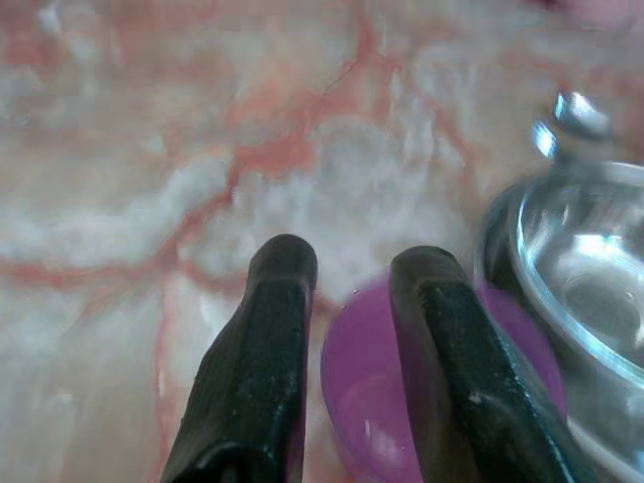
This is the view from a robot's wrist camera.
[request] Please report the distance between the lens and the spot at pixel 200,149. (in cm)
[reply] Estimated at 32.9 cm.
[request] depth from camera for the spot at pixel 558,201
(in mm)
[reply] Maybe 237 mm.
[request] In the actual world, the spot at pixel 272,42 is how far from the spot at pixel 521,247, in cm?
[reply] Straight line: 37.5 cm.
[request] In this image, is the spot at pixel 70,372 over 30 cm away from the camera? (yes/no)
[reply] No.
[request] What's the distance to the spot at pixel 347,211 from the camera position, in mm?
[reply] The camera is 291 mm from the spot at pixel 347,211.
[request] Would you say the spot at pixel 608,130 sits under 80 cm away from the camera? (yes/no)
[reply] Yes.
